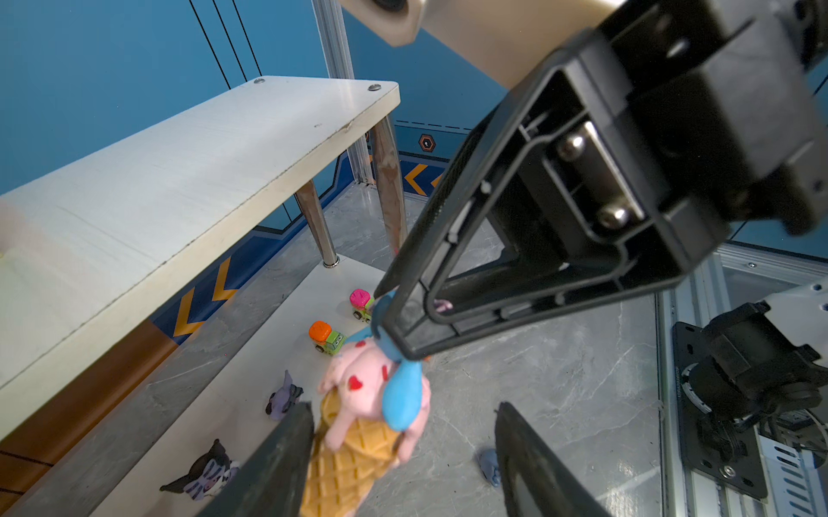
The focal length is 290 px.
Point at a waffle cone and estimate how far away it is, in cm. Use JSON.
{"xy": [353, 456], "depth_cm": 8.5}
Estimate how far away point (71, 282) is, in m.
0.14
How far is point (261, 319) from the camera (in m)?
0.55
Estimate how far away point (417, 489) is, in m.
0.35
